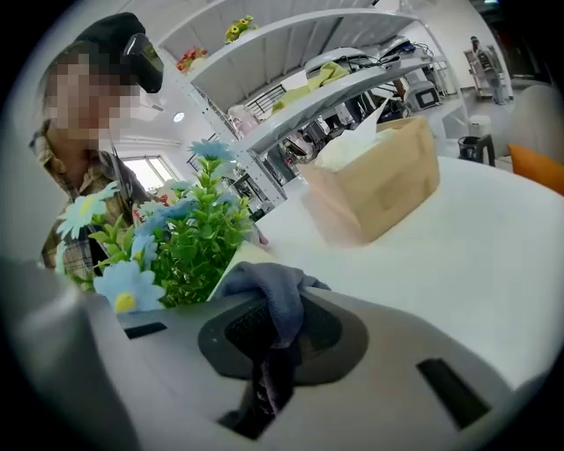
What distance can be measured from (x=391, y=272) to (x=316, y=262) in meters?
0.081

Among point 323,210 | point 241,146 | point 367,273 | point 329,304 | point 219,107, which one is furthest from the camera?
point 219,107

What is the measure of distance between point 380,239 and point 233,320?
143 millimetres

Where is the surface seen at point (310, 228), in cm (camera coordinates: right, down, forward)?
(4.2, 1.2, 21.8)

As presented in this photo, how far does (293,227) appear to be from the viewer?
25.9 cm

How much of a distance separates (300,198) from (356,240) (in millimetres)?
249

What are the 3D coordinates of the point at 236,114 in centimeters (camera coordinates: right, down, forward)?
(-20.9, -46.0, 45.8)

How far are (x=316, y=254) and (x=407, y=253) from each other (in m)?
0.100

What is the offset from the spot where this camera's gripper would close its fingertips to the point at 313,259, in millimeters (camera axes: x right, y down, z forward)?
(41, -6, 54)

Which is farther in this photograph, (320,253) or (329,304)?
(320,253)

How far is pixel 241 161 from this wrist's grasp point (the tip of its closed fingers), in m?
0.530

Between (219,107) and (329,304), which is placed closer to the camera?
(329,304)

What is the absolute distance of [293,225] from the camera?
10.40 inches

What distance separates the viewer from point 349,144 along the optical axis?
155mm

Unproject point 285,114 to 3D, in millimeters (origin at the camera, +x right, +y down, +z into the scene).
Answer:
(-2, -421, 442)

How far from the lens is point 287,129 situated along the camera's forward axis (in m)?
0.923

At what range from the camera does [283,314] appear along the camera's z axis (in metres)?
0.080

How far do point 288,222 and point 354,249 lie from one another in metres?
0.177

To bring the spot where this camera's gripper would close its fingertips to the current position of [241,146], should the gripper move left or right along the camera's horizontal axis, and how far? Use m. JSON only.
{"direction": "left", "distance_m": 0.169}

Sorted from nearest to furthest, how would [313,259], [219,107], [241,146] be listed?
[313,259] → [241,146] → [219,107]

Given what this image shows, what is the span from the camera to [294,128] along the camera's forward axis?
94.3 cm

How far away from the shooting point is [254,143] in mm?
480

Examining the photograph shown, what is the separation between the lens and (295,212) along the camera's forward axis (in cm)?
30.9

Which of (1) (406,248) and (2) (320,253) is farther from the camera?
(2) (320,253)

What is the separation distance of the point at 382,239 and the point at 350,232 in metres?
0.041

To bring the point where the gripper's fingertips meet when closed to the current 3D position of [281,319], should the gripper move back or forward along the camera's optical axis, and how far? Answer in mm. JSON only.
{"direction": "back", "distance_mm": 27}

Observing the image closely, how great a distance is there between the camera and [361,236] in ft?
0.453
